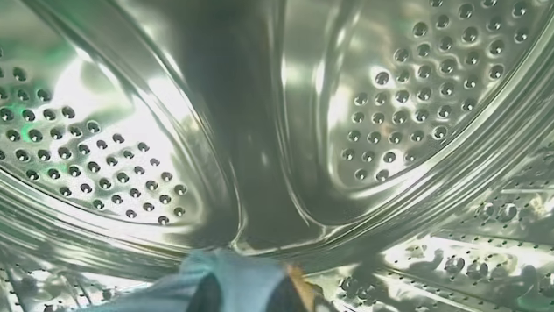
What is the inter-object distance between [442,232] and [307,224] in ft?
0.312

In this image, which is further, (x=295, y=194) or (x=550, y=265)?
(x=295, y=194)

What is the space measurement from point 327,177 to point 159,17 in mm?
154

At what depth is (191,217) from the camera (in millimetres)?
326

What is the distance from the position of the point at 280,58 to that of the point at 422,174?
0.405 ft

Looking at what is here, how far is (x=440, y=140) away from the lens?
0.289m

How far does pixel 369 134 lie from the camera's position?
0.303 metres

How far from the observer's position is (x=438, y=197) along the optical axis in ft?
0.971

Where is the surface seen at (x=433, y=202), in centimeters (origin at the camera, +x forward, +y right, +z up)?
(29.8, 10.7, -3.3)

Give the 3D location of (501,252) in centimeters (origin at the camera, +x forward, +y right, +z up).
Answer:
(25.5, 13.3, -5.8)

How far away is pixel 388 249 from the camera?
31.1cm

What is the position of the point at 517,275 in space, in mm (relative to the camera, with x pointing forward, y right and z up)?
(241, 136, -68)

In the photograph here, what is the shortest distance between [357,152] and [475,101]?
8.0cm

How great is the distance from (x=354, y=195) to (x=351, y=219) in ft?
0.060

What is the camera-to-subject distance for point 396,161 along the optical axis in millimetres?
302

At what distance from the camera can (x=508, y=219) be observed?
0.260m

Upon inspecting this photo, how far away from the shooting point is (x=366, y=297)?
0.301 m

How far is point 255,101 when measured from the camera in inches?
11.50

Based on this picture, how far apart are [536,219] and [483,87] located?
85mm
